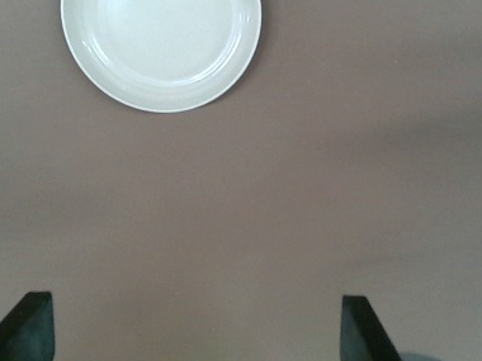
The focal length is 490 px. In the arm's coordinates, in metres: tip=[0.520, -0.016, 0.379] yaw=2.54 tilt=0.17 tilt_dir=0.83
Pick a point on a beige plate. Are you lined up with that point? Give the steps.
Beige plate: at (161, 9)
Where the gripper would land: (228, 86)
Gap right in the picture: about -0.067 m
Gap up in the picture: about 0.078 m
Picture right, in the arm's axes = (cos(yaw), sin(yaw)) = (cos(2.54), sin(2.54)) = (-0.824, 0.566)
Picture up, in the arm's axes = (-sin(yaw), cos(yaw)) = (-0.566, -0.824)
Move = gap right * picture right + gap up * picture up = -0.067 * (-0.824, 0.566) + 0.078 * (-0.566, -0.824) = (0.011, -0.102) m
Target = tip + move = (0.520, -0.016) + (0.011, -0.102) = (0.531, -0.118) m
Distance to move = sqrt(0.011^2 + (-0.102)^2) = 0.103 m
Lined up (within 0.02 m)? 0.103 >= 0.02, so no
